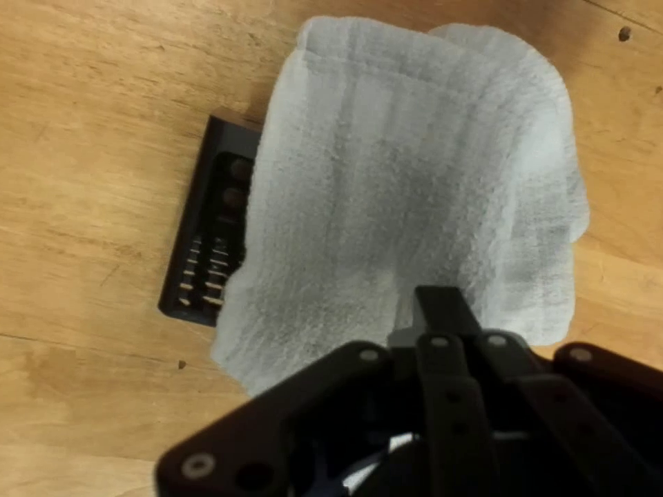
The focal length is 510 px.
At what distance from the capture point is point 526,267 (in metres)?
0.184

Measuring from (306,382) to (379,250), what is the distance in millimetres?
77

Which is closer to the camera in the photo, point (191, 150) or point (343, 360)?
point (343, 360)

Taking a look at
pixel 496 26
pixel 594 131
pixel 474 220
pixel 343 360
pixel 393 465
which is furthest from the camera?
pixel 594 131

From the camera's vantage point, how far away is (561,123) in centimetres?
16.8

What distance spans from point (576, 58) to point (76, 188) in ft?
1.076

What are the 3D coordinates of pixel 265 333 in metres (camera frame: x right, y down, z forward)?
(-0.024, 0.031, 0.184)

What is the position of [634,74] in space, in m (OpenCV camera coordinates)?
(0.209, -0.120, 0.344)

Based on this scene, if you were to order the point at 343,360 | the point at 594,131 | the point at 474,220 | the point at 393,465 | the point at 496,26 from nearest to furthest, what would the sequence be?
the point at 393,465 < the point at 343,360 < the point at 474,220 < the point at 496,26 < the point at 594,131

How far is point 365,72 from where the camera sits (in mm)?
166

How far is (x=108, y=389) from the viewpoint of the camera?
0.343 meters

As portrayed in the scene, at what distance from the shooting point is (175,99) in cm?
29.9

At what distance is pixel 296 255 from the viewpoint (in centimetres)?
18.1

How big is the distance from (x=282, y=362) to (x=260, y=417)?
0.287 ft

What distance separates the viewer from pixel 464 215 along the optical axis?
0.164 metres

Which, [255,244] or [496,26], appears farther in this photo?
[496,26]

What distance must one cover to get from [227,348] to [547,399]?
0.121 meters

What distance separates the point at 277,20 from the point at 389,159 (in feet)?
0.559

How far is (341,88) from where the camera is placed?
6.64 inches

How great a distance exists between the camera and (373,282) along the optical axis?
0.179 m

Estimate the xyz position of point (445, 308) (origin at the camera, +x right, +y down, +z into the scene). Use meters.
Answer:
(0.034, 0.018, 0.149)

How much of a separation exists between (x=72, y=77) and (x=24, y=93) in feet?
0.089
